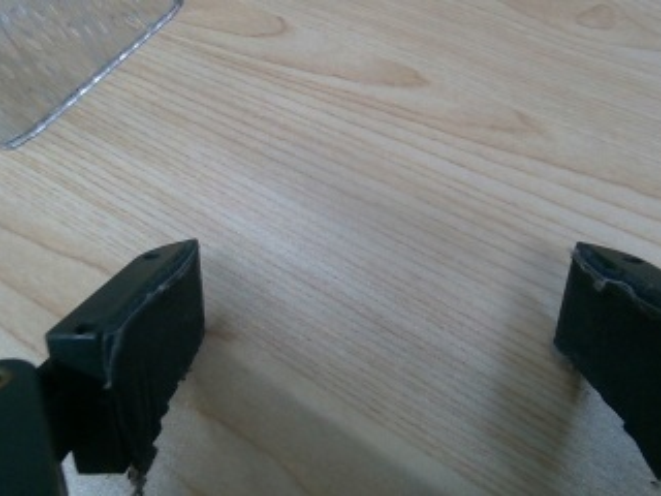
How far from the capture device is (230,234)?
0.374ft

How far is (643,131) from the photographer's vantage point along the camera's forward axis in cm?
12.8

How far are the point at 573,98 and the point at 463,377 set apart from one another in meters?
0.093

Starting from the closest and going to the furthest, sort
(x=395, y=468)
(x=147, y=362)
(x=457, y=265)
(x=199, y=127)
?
(x=147, y=362) < (x=395, y=468) < (x=457, y=265) < (x=199, y=127)

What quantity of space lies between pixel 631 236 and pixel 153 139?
0.131m

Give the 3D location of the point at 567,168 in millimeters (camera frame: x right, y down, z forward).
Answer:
(65, -22, 122)

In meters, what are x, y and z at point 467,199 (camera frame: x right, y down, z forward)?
(0.036, -0.013, 0.118)

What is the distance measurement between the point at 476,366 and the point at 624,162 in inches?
2.94

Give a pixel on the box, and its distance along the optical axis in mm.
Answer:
(25, 50), 118 mm

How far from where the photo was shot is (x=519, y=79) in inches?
5.43

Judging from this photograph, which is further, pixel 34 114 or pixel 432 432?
pixel 34 114

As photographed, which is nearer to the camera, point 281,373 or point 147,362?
point 147,362

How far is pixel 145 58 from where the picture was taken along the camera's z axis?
0.144 m

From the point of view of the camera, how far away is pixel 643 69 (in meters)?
0.139

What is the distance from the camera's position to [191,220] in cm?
11.6

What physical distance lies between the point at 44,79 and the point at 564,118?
0.490ft

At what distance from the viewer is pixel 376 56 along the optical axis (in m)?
0.143

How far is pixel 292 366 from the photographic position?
99mm
